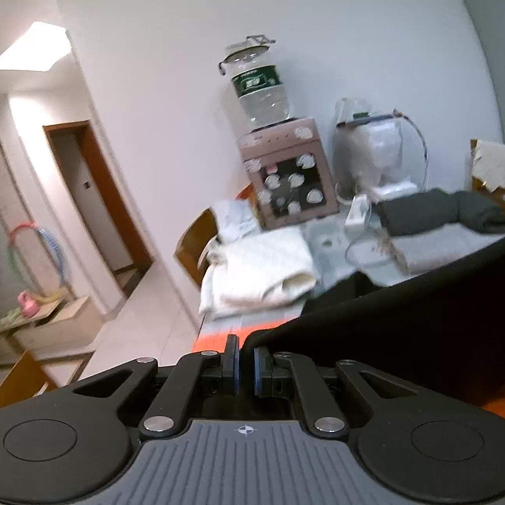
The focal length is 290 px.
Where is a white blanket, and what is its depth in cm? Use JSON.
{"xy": [263, 270], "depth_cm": 65.7}
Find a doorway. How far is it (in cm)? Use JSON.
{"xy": [77, 153], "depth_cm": 328.6}
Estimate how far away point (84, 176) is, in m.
3.388
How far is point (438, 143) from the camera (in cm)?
100.7
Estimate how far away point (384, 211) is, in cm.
65.9
